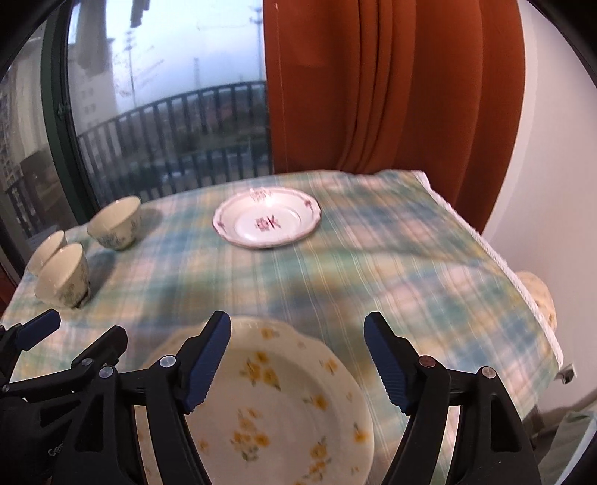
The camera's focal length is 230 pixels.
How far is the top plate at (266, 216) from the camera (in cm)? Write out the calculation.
Physical size: about 17.1 cm
Opposite edges: (212, 221), (320, 213)
Apparent size = sqrt((320 - 212)^2 + (221 - 213)^2) = 108 px
Depth = focal length * physical size / apparent size = 230 * 17.1 / 108 = 36.4 cm
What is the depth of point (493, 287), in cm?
26.9
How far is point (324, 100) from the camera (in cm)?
39.9
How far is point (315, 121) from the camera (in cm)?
43.9
